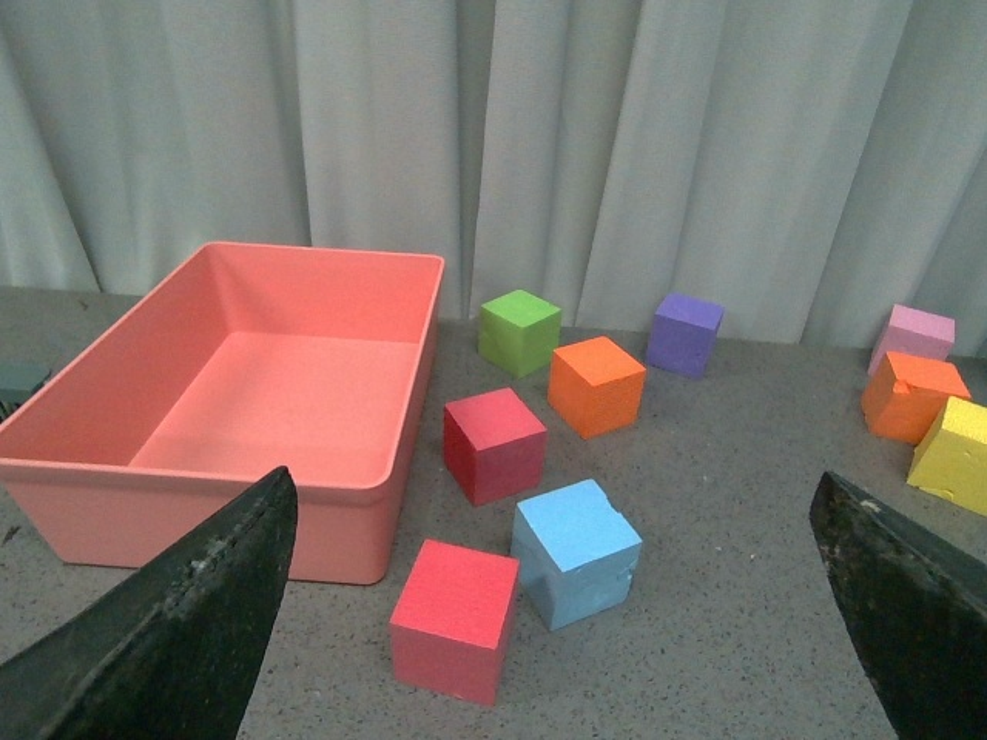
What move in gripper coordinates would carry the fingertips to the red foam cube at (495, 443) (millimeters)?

8 to the left, 196 down and 284 forward

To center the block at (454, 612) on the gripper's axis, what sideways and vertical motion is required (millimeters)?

31 to the left and 205 down

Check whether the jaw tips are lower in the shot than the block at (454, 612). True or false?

false

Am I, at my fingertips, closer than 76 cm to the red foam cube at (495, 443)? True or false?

true

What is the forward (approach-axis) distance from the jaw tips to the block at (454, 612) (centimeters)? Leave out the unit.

14.3

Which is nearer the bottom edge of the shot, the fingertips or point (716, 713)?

point (716, 713)

